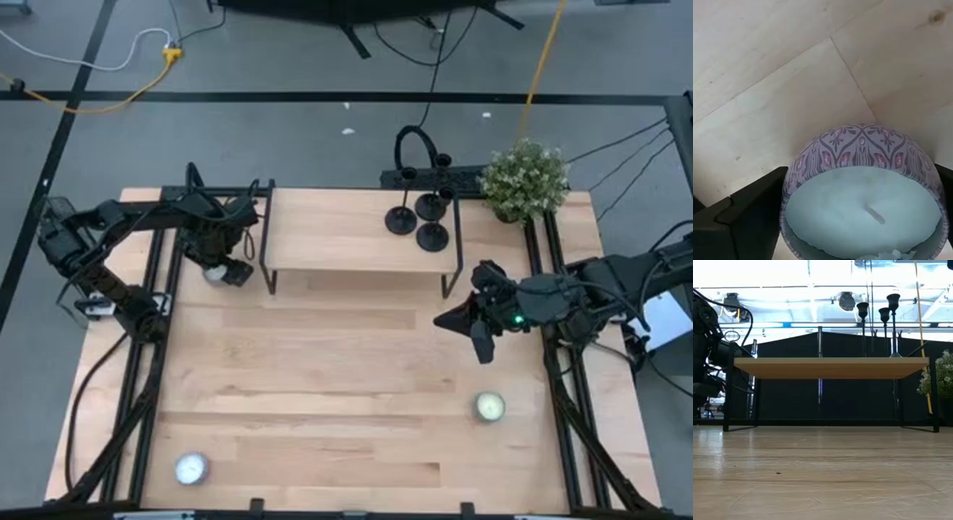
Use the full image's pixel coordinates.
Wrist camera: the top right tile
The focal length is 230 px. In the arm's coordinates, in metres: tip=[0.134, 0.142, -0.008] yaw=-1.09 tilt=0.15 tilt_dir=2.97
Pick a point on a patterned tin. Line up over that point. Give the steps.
Patterned tin: at (862, 198)
Going straight down, the gripper lands at: (855, 173)
Error right in the picture ≈ 0.002 m
Error up in the picture ≈ 0.004 m
Picture right, in the arm's axes = (cos(yaw), sin(yaw)) = (cos(-1.09), sin(-1.09)) = (0.462, -0.887)
Picture up, in the arm's axes = (-sin(yaw), cos(yaw)) = (0.887, 0.462)
Move = error right × picture right + error up × picture up = 0.002 × (0.462, -0.887) + 0.004 × (0.887, 0.462) = (0.004, 0.000) m
New position = tip + move = (0.134, 0.142) + (0.004, 0.000) = (0.138, 0.142) m
Distance to move = √(0.004² + 0.000²) = 0.004 m
Already lined up (within 0.02 m)? 0.004 < 0.02, so yes
